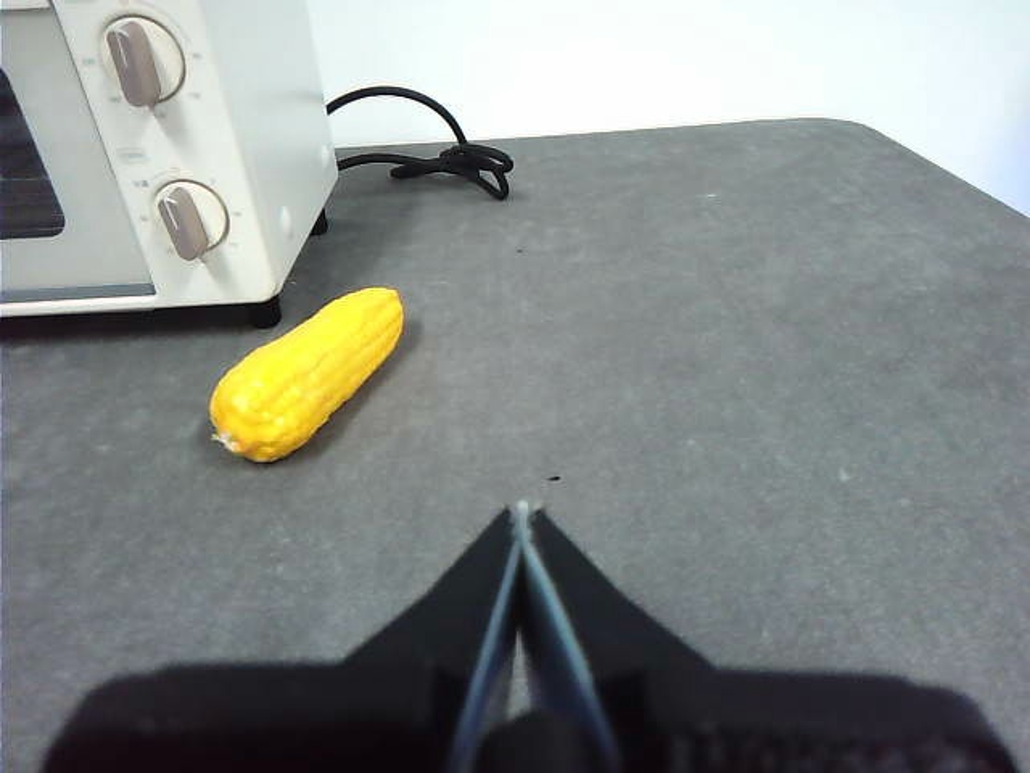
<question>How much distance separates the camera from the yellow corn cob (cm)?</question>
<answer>Roughly 31.3 centimetres.</answer>
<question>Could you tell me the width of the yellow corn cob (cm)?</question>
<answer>Probably around 4.1 centimetres.</answer>
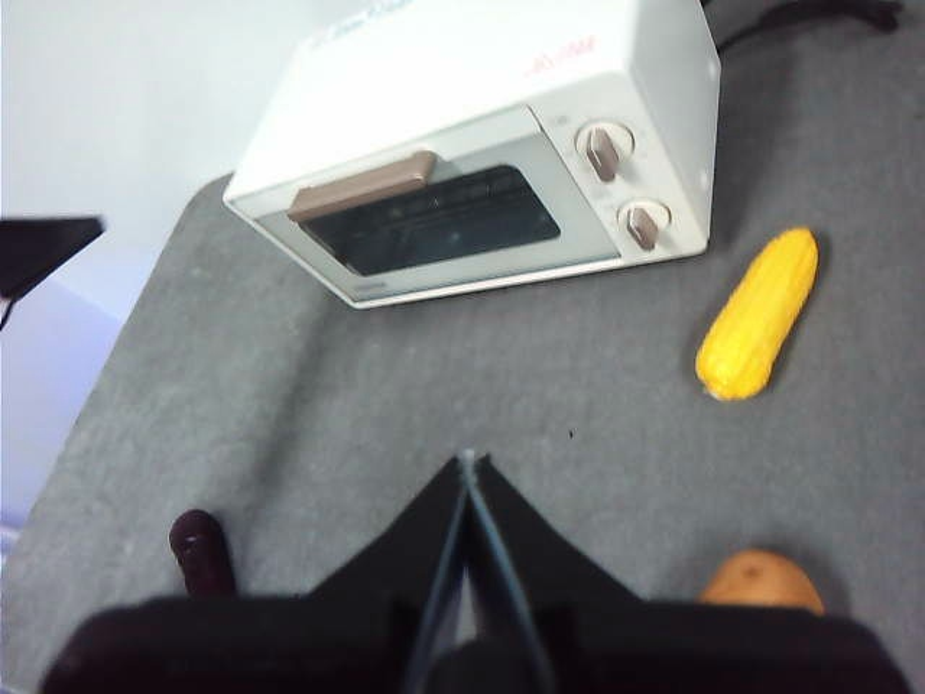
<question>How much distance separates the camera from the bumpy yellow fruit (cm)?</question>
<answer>Roughly 41.8 centimetres.</answer>
